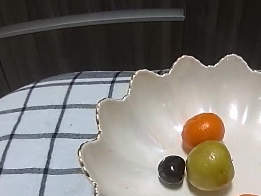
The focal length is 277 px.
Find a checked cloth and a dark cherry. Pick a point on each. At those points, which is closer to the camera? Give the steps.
Checked cloth: at (4, 155), depth ≈ 30.9 cm
Dark cherry: at (171, 170), depth ≈ 26.4 cm
Compare the depths: 26.4 < 30.9
Closer: dark cherry
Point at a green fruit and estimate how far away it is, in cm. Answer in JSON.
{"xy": [209, 166], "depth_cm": 24.1}
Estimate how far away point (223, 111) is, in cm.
33.1
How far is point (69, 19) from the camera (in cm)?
72.6
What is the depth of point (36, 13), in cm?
69.7
